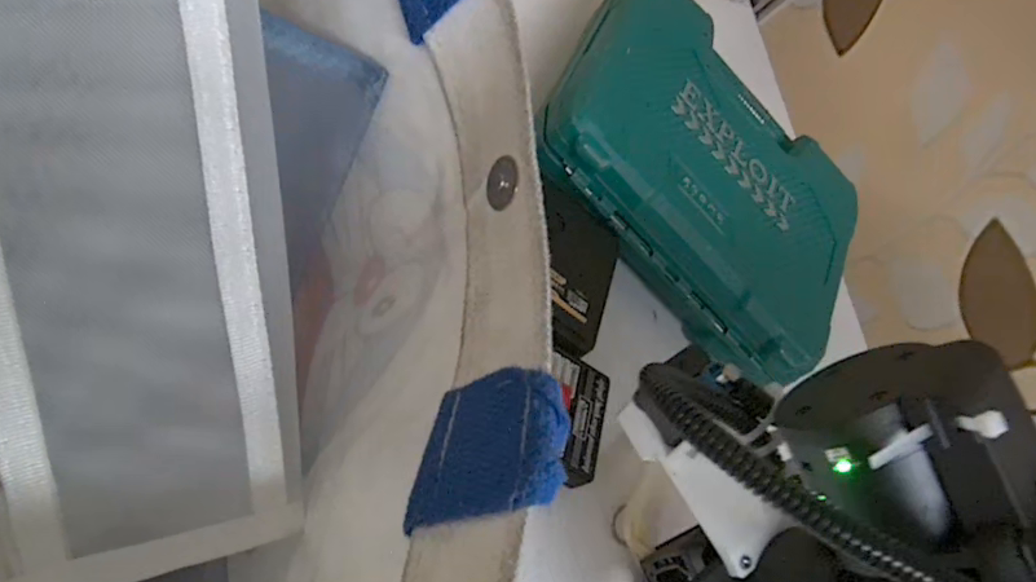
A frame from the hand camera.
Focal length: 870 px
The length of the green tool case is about 242 mm.
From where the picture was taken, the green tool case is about 560 mm away.
